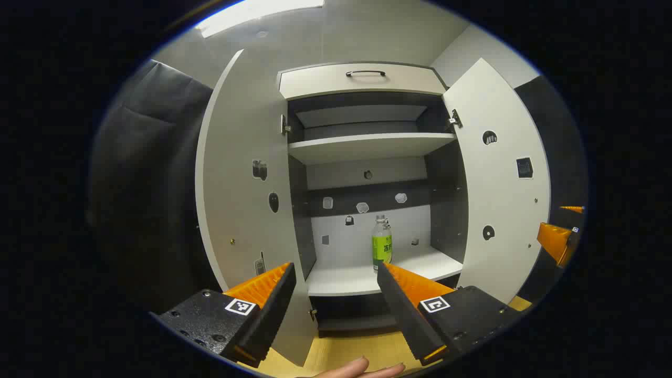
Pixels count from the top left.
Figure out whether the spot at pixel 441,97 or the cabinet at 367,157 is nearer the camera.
the spot at pixel 441,97
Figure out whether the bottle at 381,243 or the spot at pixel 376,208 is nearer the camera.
the bottle at 381,243
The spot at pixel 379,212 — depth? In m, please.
0.61 m.
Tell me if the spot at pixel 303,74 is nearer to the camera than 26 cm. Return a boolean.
False
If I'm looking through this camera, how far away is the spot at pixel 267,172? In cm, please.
Its depth is about 27 cm.
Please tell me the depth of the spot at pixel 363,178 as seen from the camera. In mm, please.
It's about 621 mm away.
